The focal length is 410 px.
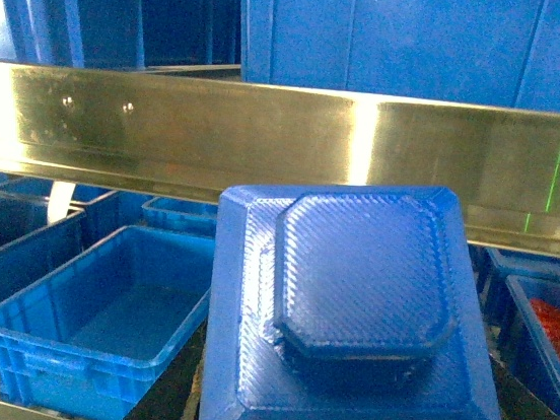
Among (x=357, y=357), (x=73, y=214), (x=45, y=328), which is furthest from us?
(x=73, y=214)

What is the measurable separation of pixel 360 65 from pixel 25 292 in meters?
0.67

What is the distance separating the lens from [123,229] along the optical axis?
3.121 ft

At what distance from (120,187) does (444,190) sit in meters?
0.34

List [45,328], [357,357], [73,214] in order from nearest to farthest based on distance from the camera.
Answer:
1. [357,357]
2. [45,328]
3. [73,214]

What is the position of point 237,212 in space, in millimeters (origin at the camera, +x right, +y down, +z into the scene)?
(-7, 0, 68)

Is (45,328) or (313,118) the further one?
(45,328)

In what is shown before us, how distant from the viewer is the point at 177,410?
0.06m

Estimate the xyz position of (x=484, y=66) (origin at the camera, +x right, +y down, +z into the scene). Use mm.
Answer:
(161, -113, 321)

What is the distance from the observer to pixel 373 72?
1.128ft

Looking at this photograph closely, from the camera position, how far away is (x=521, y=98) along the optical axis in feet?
1.04

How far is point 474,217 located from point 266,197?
0.28 metres

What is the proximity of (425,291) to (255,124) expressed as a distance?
0.27m

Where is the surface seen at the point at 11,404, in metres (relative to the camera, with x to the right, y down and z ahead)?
(-0.436, 0.317, 0.664)

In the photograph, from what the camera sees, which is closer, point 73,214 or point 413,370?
point 413,370

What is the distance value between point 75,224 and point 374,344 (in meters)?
1.10

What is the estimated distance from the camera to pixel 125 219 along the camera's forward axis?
119.8cm

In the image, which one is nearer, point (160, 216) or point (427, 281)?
point (427, 281)

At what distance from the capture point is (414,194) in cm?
6.7

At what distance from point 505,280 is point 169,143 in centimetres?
79.9

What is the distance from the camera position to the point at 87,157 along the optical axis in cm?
37.0

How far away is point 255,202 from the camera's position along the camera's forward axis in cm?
6.8

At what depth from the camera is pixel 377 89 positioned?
13.62 inches
